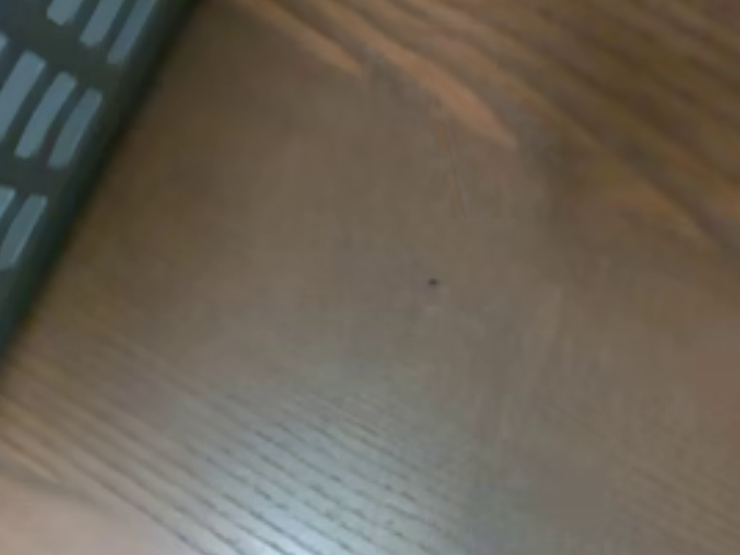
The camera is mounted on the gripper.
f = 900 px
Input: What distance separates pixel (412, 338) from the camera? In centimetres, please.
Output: 31cm
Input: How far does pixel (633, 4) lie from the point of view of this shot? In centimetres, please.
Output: 31cm
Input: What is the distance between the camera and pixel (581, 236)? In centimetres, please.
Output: 31cm
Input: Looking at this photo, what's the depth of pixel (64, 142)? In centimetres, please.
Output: 28cm
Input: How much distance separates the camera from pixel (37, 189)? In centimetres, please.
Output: 28cm
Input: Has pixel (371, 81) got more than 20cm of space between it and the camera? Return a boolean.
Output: true
